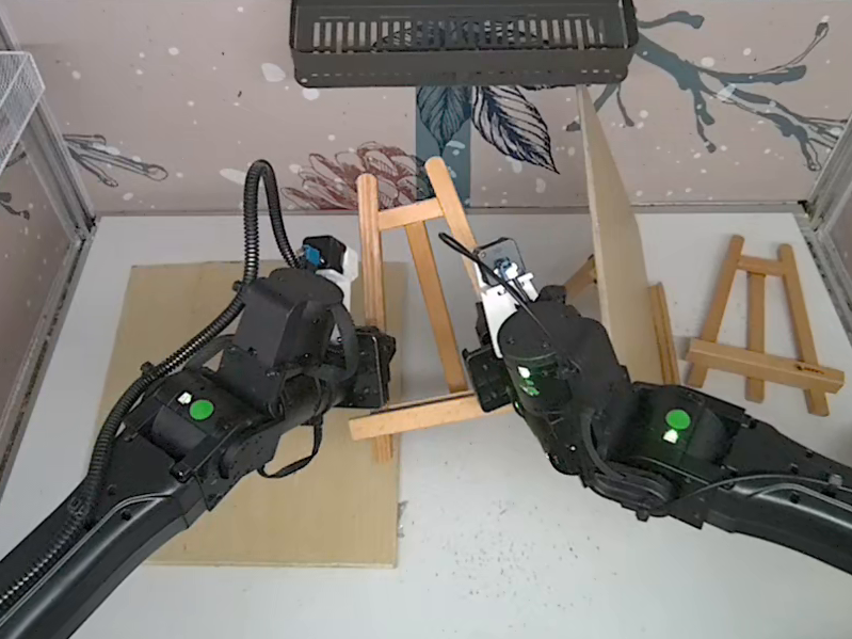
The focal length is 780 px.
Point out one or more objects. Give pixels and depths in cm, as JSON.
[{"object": "black hanging basket", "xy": [360, 29], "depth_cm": 107.8}]
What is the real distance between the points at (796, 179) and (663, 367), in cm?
45.6
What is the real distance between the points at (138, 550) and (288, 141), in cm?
79.4
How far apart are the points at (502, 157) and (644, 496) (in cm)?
77.9
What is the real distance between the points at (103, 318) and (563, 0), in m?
0.760
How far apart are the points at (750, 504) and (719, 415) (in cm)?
6.3
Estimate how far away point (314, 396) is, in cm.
59.7
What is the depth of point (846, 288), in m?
1.194
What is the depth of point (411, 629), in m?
0.832
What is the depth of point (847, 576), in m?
0.479
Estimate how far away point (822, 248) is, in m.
1.231
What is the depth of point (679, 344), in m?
1.018
